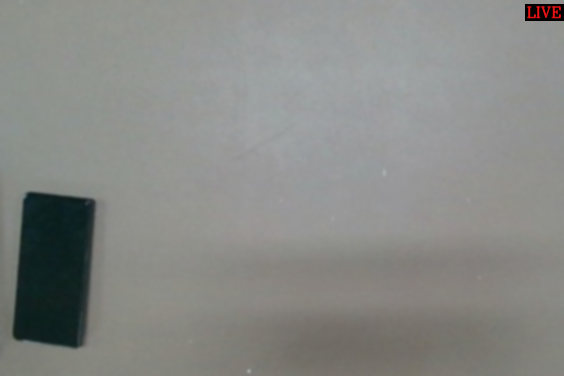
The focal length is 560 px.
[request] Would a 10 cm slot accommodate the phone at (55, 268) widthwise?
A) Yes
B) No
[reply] A
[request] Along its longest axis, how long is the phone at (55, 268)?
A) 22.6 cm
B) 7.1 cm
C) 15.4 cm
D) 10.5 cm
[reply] C
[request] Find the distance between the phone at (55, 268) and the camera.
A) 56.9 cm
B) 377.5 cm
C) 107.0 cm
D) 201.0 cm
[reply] A
